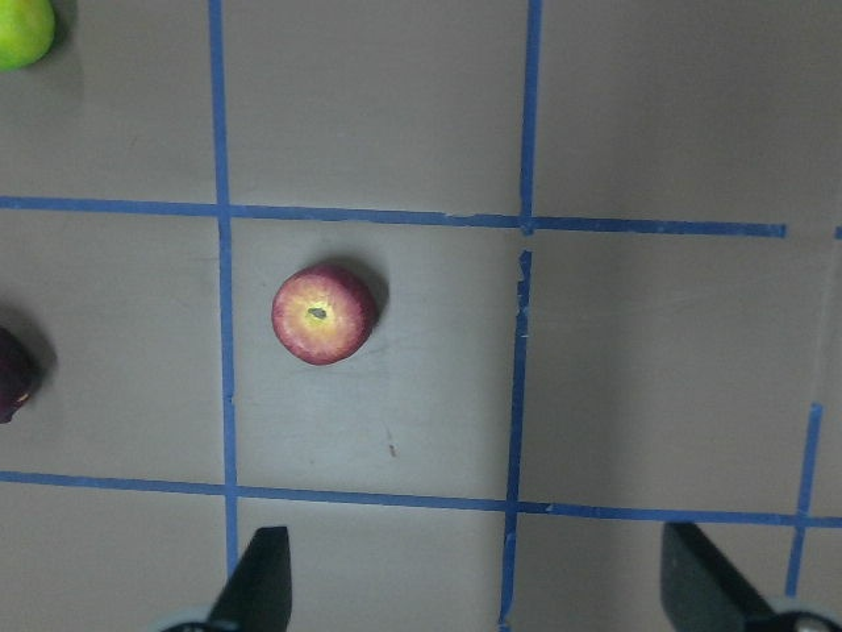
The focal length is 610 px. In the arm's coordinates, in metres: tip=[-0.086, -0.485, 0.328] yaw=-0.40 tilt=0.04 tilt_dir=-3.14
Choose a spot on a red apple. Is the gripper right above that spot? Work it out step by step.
Red apple: pixel (322, 306)
Where the gripper would land: (458, 335)
Gap right in the image ≈ -0.096 m
Gap up in the image ≈ 0.033 m
Image right, in the arm's axes = (cos(yaw), sin(yaw)) = (cos(-0.40), sin(-0.40)) = (0.921, -0.389)
Image up, in the arm's axes = (-sin(yaw), cos(yaw)) = (0.389, 0.921)
Move = gap right * image right + gap up * image up = -0.096 * (0.921, -0.389) + 0.033 * (0.389, 0.921) = (-0.076, 0.068) m
Target = tip + move = (-0.086, -0.485) + (-0.076, 0.068) = (-0.162, -0.417) m
Distance to move = sqrt((-0.076)^2 + 0.068^2) = 0.102 m
Lined up (within 0.02 m)? 0.102 >= 0.02, so no
